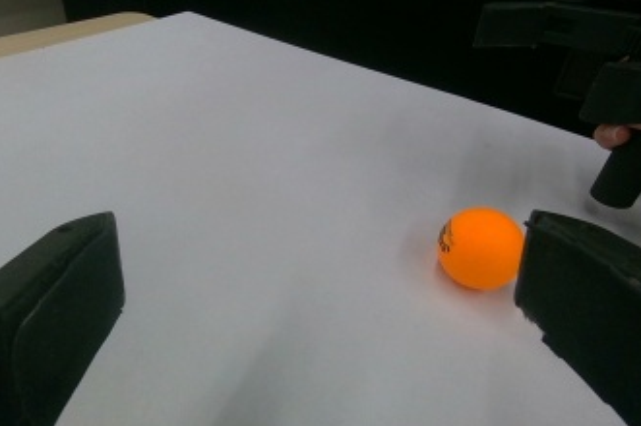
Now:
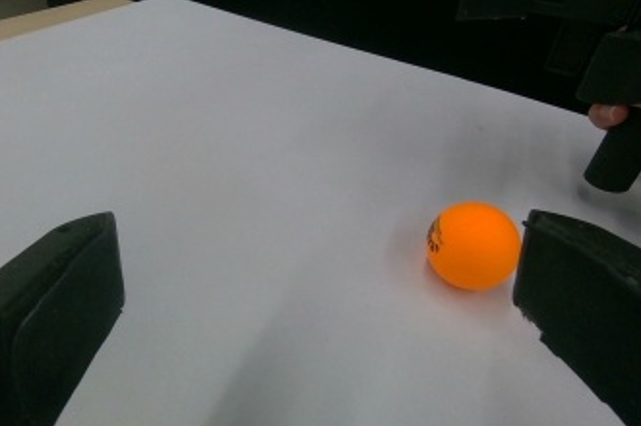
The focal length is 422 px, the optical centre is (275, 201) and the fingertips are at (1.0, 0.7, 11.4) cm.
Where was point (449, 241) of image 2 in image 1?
[459, 243]
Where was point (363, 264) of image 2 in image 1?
[376, 263]
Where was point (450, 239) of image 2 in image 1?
[460, 240]
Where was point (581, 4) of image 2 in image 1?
[586, 31]
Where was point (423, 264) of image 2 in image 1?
[434, 264]
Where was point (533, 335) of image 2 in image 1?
[535, 336]
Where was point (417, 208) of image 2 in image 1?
[428, 215]
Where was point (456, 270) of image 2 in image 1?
[465, 270]
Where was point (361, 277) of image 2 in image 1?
[375, 275]
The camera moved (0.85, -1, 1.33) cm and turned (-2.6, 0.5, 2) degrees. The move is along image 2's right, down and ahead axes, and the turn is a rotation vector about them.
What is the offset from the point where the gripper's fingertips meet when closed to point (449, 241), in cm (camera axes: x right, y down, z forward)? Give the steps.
Same point in image 1: (459, 243)
Lens distortion: small
Corrected for the turn = (459, 243) rotated by (2.6, -0.5, -2) degrees = (455, 217)
Shift in y = 217 - 241 = -24 px
Pixels from centre = 217 - 201 = 16 px
Depth = (focal length × move down - pixels from centre × move ahead) / shift = (422 × (-1) - 16 × 1.33) / (-24) = (-422 - 21.28) / (-24) = -443.28 / (-24) = 18.5 cm
Right of the camera = (x - centre x) × depth / focal length = (449 - 275) × 18.5 / 422 = 7.6 cm
Down from the camera = (y - centre y) × depth / focal length = (241 - 201) × 18.5 / 422 = 1.8 cm
From the fingertips = (right, down, depth) - fingertips = (7.6, 1.8, 18.5) - (1.0, 0.7, 11.4) = (6.6, 1.1, 7.1) cm
Is that point where the fingertips would close? no
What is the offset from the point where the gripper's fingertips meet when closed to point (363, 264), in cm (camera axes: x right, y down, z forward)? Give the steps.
Same point in image 1: (376, 263)
Lens distortion: small
Corrected for the turn = (376, 263) rotated by (2.6, -0.5, -2) degrees = (373, 240)
Shift in y = 240 - 264 = -24 px
Pixels from centre = 240 - 201 = 39 px
Depth = (focal length × move down - pixels from centre × move ahead) / shift = (422 × (-1) - 39 × 1.33) / (-24) = (-422 - 51.87) / (-24) = -473.87 / (-24) = 19.7 cm
Right of the camera = (x - centre x) × depth / focal length = (363 - 275) × 19.7 / 422 = 4.1 cm
Down from the camera = (y - centre y) × depth / focal length = (264 - 201) × 19.7 / 422 = 2.9 cm
From the fingertips = (right, down, depth) - fingertips = (4.1, 2.9, 19.7) - (1.0, 0.7, 11.4) = (3.1, 2.2, 8.3) cm
Is that point where the fingertips would close? no
